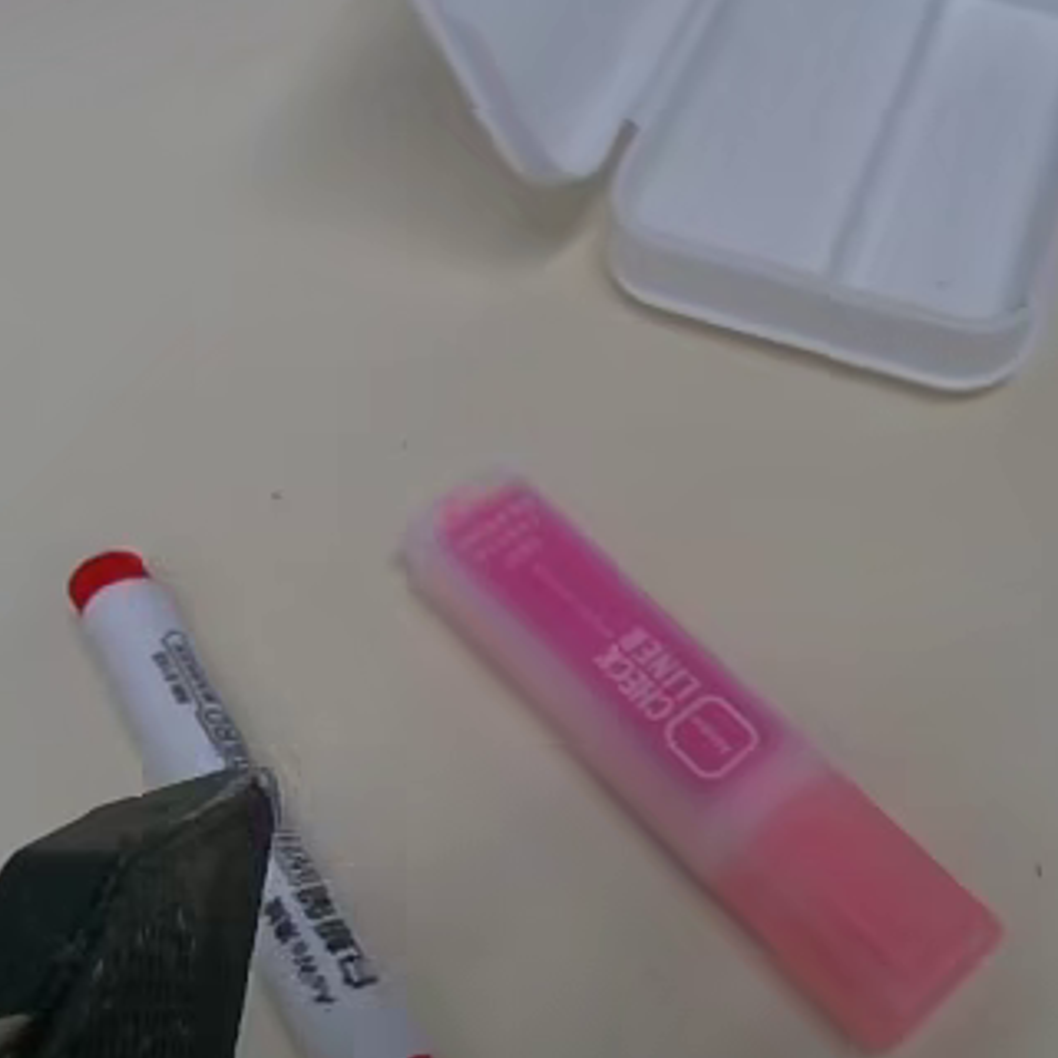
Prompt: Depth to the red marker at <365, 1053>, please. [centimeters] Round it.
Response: About 17 cm.

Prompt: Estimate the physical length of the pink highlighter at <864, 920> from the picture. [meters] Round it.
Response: It's about 0.11 m long.

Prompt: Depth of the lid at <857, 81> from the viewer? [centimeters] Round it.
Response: The camera is 28 cm from the lid at <857, 81>.

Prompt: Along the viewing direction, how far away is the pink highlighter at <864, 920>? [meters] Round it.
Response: 0.18 m or so.

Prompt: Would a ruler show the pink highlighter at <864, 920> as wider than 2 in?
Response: no

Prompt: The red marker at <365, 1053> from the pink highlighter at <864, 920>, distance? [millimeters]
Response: Straight line: 69 mm.

